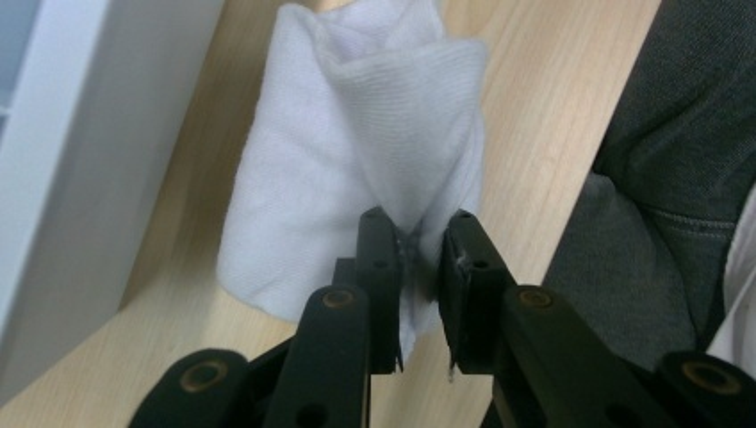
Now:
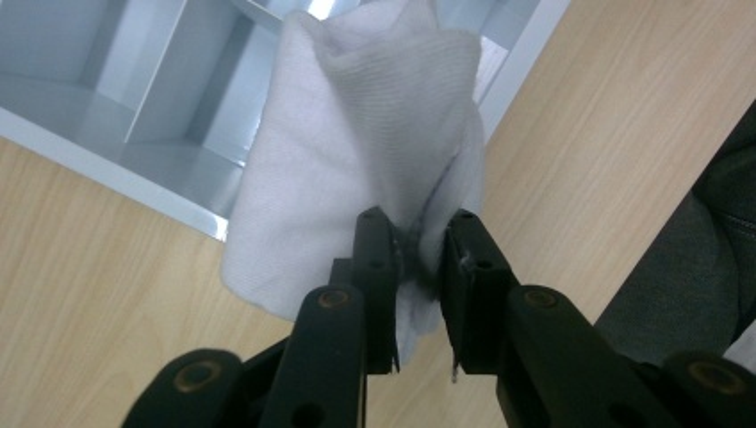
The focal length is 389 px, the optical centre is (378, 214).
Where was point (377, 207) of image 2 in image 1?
moved
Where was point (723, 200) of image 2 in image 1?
[648, 193]
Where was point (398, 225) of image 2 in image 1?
moved
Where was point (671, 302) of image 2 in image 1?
[610, 330]
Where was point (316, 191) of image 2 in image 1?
moved
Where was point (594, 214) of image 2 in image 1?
hidden
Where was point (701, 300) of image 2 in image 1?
[646, 322]
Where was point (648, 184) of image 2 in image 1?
[521, 190]
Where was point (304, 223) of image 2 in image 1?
moved
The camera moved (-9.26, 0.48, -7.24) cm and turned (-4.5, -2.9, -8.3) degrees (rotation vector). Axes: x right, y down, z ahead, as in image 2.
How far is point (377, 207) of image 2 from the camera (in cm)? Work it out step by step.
Match in image 1: it moved, so can't triangulate
Depth by eye ≈ 10.9 cm
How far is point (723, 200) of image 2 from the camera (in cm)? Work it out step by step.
Match in image 1: (648, 193)
Lens distortion: small
Corrected for the turn = (648, 193) rotated by (4.5, 2.9, 8.3) degrees = (682, 203)
Parallax in x = 682 − 723 = -41 px
Pixels from centre = 682 − 378 = 304 px
Depth = (focal length × move right − pixels from centre × move ahead) ÷ parallax = (389 × (-9.26) − 304 × (-7.24)) ÷ (-41) = (-3602.14 − (-2200.96)) ÷ (-41) = -1401.18 ÷ (-41) = 34.2 cm
